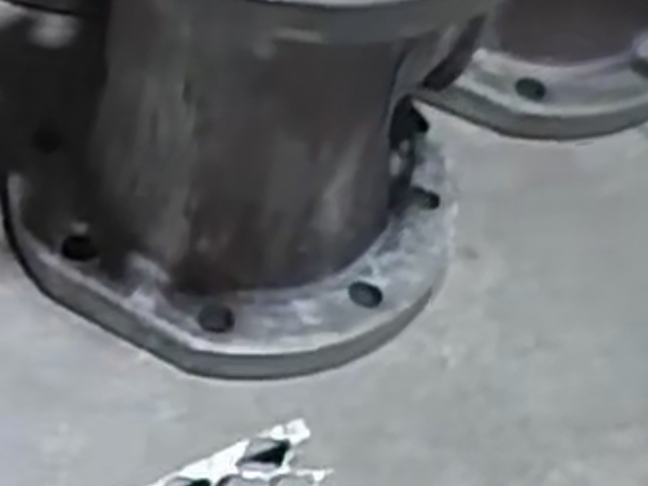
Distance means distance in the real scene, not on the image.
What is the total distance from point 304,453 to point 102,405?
3.98 inches

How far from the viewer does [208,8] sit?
60.0 centimetres

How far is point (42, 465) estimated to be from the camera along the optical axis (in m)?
0.662

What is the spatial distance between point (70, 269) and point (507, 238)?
25.2cm

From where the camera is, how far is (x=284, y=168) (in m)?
0.688

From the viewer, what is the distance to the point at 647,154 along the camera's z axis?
34.30 inches

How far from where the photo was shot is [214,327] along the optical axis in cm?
71.3

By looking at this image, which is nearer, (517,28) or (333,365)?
(333,365)

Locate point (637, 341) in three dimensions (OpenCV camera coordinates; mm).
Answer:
(164, 52, 778)

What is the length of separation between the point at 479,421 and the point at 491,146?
7.33 inches

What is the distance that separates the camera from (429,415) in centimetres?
72.8

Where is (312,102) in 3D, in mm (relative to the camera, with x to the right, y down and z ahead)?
(-6, -65, 666)

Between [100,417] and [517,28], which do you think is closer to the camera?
[100,417]

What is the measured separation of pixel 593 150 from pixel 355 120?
0.230m

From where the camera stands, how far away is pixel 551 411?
739 mm

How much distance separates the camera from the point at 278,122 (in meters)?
0.669

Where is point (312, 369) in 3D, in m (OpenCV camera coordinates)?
(-0.006, 0.064, 0.728)

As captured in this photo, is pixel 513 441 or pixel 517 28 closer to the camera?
pixel 513 441

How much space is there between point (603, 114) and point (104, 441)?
1.230ft

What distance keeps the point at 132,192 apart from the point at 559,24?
0.304 metres

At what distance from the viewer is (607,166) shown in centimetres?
85.6
